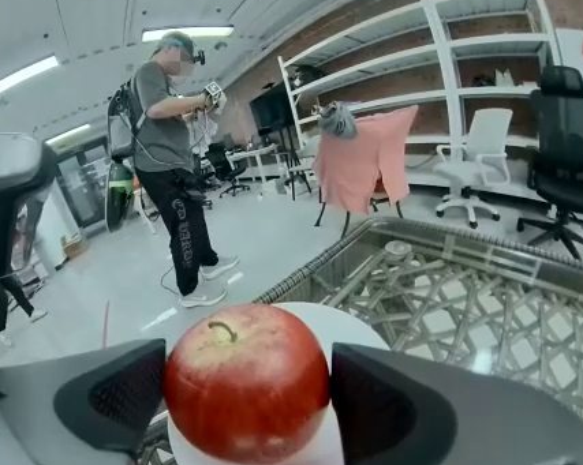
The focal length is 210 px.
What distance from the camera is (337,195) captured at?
52.67 inches

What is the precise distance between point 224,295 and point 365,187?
1072 mm

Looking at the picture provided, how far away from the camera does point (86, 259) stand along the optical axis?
2.383m

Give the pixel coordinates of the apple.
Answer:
(249,385)

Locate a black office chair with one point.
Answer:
(571,152)

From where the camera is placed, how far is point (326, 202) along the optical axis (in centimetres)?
154.8

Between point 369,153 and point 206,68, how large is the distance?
4139 mm

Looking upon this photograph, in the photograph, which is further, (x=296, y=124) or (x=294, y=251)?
(x=296, y=124)

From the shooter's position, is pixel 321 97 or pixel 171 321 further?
pixel 321 97

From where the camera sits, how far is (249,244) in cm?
172.8

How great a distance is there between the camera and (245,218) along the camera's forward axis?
92.16 inches

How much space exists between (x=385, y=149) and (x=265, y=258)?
1.055 m

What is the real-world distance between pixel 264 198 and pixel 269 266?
1.759m

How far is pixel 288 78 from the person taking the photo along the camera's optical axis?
243.5 centimetres

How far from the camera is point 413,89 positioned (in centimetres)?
201.0

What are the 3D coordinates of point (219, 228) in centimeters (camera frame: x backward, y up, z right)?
(-224.5, 5.0, -81.9)

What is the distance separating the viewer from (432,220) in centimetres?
152.2

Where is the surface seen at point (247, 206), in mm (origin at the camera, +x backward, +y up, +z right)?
(-2757, 359, -590)

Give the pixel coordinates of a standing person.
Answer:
(171, 152)

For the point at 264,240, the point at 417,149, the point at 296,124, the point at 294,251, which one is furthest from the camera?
the point at 296,124
